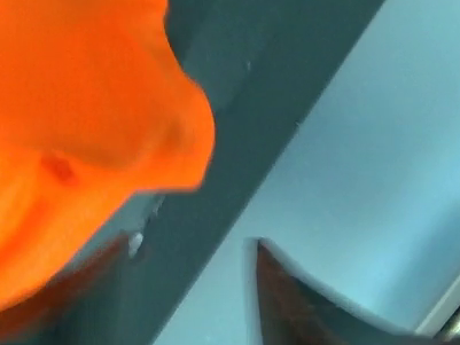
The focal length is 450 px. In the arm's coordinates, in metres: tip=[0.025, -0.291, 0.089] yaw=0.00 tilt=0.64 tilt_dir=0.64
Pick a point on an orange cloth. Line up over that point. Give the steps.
Orange cloth: at (18, 92)
Spot straight below the gripper: (140, 189)
Error right in the picture ~ -0.035 m
Error up in the picture ~ 0.038 m
Picture right, in the arm's axes = (cos(yaw), sin(yaw)) = (cos(0.00), sin(0.00)) = (1.000, 0.000)
Picture up, in the arm's axes = (-sin(yaw), cos(yaw)) = (0.000, 1.000)
Move = error right * picture right + error up * picture up = -0.035 * (1.000, 0.000) + 0.038 * (0.000, 1.000) = (-0.035, 0.038) m
Target = tip + move = (0.025, -0.291) + (-0.035, 0.038) = (-0.010, -0.253) m
Length of the move = sqrt((-0.035)**2 + 0.038**2) = 0.052 m
Already lined up (within 0.02 m)? 0.052 >= 0.02, so no
